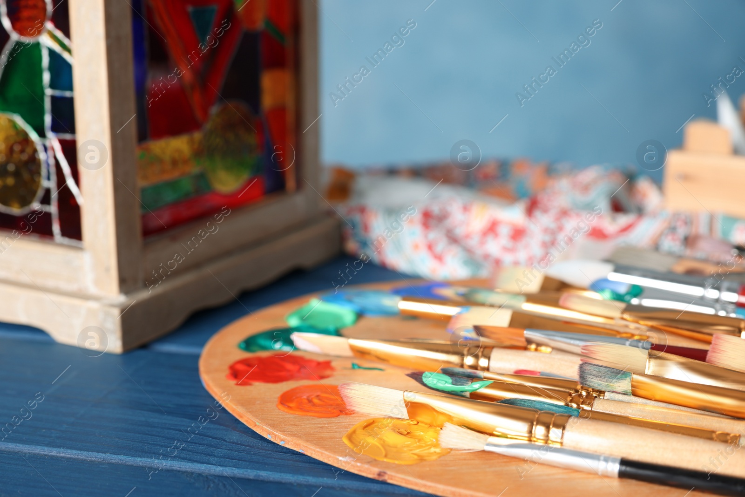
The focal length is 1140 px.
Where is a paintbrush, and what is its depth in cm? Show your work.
Pixel: (537, 320)
Edge pixels: (398, 306), (709, 335)
Size in pixels = sqrt((709 - 398)^2 + (335 - 306)^2) = 312 px
True size ≈ 10.2 cm
Depth = focal length * true size / size in pixels = 1140 * 10.2 / 312 = 37.3 cm
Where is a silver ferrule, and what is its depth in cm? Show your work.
Pixel: (558, 458)
Edge pixels: (486, 444), (619, 468)
Size in pixels = sqrt((619 - 486)^2 + (468 - 444)^2) = 135 px
True size ≈ 3.5 cm
Depth = focal length * true size / size in pixels = 1140 * 3.5 / 135 = 29.6 cm
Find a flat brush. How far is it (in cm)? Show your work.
Pixel: (576, 404)
Edge pixels: (409, 374), (743, 431)
Size in pixels = sqrt((743 - 409)^2 + (431 - 374)^2) = 339 px
True size ≈ 9.5 cm
Depth = focal length * true size / size in pixels = 1140 * 9.5 / 339 = 31.9 cm
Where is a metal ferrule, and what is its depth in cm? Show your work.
Pixel: (487, 417)
Edge pixels: (404, 399), (563, 431)
Size in pixels = sqrt((563 - 404)^2 + (431 - 399)^2) = 162 px
True size ≈ 4.4 cm
Depth = focal length * true size / size in pixels = 1140 * 4.4 / 162 = 31.0 cm
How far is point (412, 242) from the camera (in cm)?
51.7
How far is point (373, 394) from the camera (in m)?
0.328
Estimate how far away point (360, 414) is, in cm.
33.0
